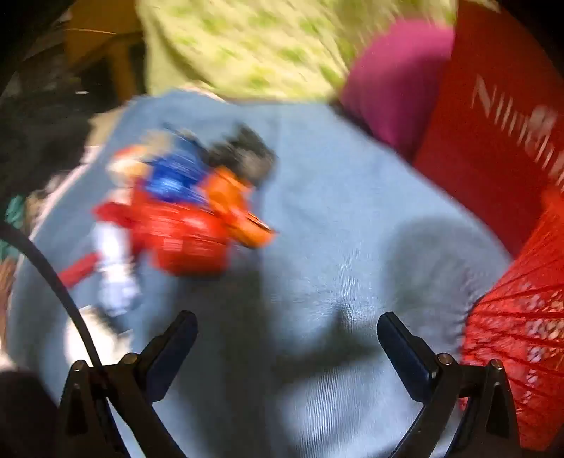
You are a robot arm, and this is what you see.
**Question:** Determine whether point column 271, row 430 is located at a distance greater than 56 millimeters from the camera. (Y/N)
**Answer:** Y

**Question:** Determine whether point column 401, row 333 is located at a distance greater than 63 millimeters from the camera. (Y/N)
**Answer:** Y

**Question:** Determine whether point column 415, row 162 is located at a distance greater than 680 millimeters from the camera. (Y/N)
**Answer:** N

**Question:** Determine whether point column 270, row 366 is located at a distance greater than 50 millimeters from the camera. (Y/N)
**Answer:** Y

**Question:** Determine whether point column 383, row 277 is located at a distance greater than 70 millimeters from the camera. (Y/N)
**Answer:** Y

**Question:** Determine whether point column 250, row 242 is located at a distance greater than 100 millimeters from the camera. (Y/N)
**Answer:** Y

